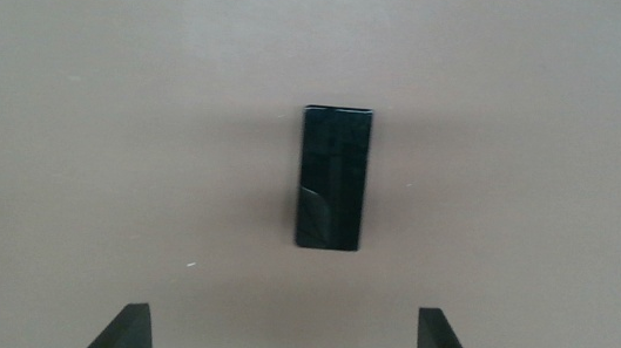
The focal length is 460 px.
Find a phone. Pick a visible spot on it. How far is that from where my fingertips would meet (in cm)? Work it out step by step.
Where the fingertips would meet: at (288, 318), depth: about 16.4 cm
Phone: at (335, 177), depth: about 48.6 cm
Forward = object depth - fingertip depth = 48.6 - 16.4 = 32.2 cm
Right of the fingertips: about 2.8 cm
Down from the fingertips: about -3.4 cm
Straight-line distance = sqrt(forward^2 + right^2 + down^2) = sqrt(32.2^2 + 2.8^2 + (-3.4)^2) = 32.5 cm
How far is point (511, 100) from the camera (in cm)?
47.5
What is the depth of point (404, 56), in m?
0.464
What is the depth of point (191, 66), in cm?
46.3
